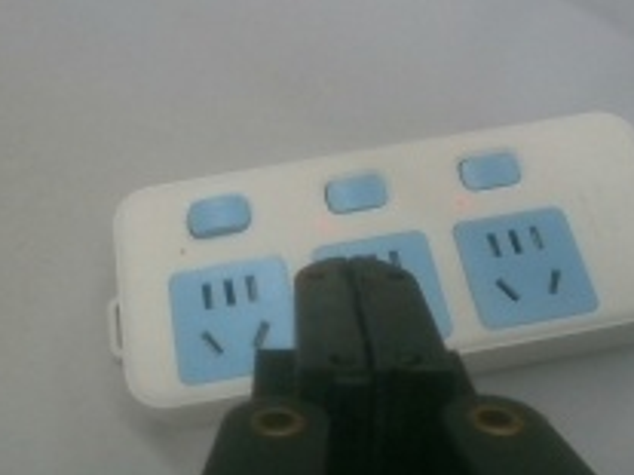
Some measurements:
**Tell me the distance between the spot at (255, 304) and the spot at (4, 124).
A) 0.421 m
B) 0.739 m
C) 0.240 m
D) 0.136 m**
D)

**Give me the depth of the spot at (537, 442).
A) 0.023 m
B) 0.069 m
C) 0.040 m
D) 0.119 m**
B)

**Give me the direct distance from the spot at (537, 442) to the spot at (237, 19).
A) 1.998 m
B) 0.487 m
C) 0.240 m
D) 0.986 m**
C)

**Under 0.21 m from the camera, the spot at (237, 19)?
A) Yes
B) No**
B)

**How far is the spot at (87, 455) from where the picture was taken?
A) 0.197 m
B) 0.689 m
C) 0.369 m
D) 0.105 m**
A)

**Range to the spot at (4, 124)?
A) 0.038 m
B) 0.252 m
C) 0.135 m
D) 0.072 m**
B)

